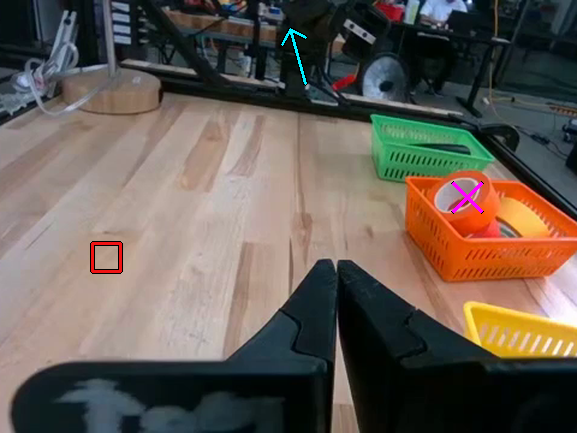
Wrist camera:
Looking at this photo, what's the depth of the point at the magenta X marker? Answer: approx. 35.5 cm
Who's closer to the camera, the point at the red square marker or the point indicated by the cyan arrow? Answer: the point at the red square marker
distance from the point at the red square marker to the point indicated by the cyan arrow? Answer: approx. 49.1 cm
